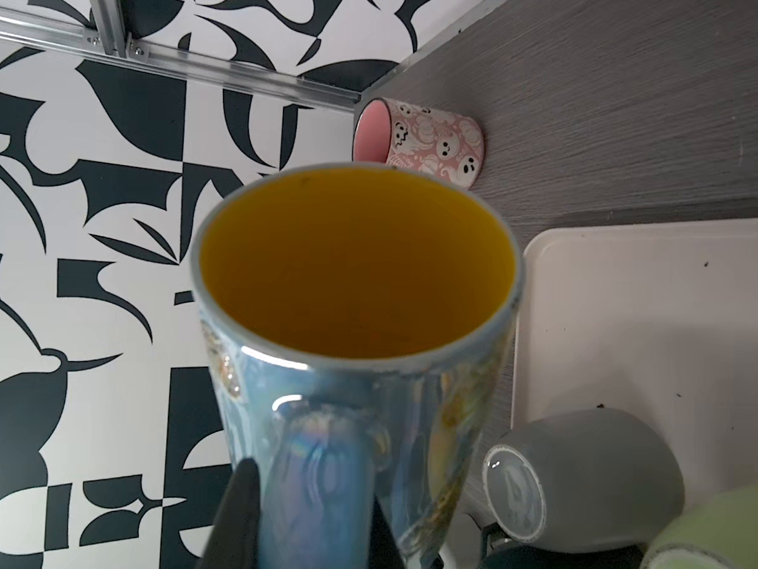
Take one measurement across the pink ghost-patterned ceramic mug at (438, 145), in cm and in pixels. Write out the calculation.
Real span: about 13.5 cm
Opposite edges: (357, 125), (482, 156)
Span in pixels = sqrt((482 - 357)^2 + (156 - 125)^2) = 129 px
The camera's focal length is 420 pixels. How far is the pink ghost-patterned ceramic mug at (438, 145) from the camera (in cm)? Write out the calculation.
Depth = focal length * real span / span in pixels = 420 * 13.5 / 129 = 44.0 cm
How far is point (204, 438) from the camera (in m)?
0.739
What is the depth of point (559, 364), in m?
0.354
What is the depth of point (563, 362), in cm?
35.1
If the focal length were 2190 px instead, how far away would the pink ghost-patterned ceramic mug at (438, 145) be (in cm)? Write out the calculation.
Depth = focal length * real span / span in pixels = 2190 * 13.5 / 129 = 229.2 cm
